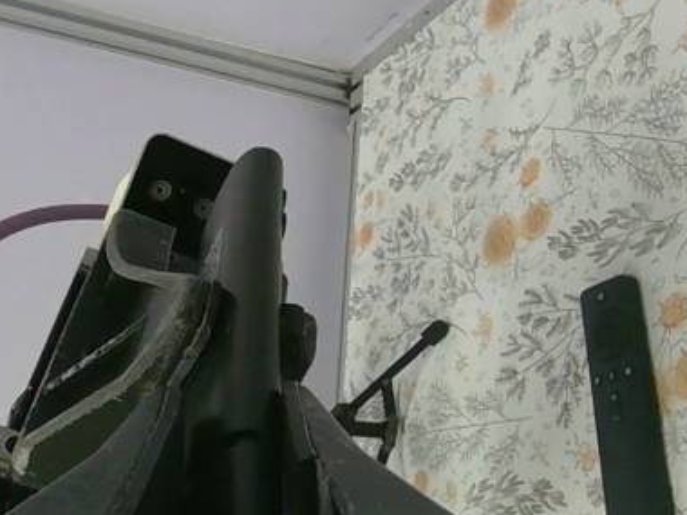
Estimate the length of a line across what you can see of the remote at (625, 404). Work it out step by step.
Actual size ≈ 3.7 cm
Opposite edges: (593, 409), (656, 401)
Size in the image = sqrt((656 - 593)^2 + (409 - 401)^2) = 64 px
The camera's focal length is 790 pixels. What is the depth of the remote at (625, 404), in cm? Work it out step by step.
Distance from the camera = focal length * actual size / size in the image = 790 * 3.7 / 64 = 45.7 cm
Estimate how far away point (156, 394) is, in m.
0.14
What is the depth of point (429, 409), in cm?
65.8
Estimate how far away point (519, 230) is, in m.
0.58
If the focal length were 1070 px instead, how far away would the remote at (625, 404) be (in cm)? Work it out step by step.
Distance from the camera = focal length * actual size / size in the image = 1070 * 3.7 / 64 = 61.9 cm
